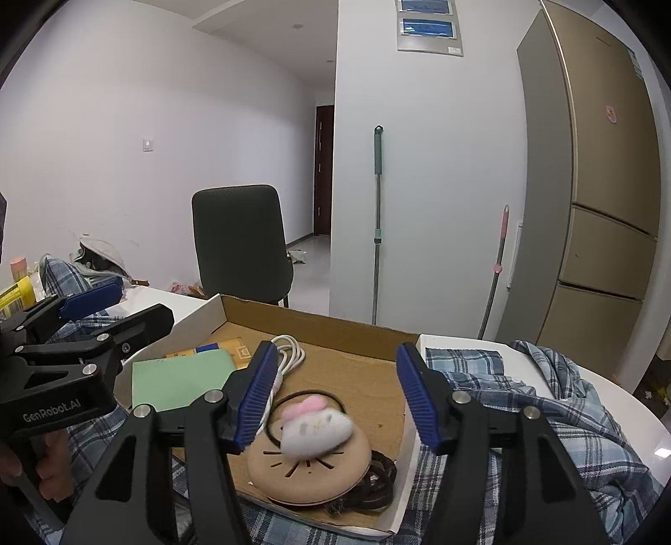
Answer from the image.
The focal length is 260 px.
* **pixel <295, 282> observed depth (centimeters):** 249.6
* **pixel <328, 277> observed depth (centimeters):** 266.1
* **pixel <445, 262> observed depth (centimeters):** 117.3
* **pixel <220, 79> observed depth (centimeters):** 162.6
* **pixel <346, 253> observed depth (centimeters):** 133.1
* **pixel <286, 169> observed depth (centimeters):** 312.4
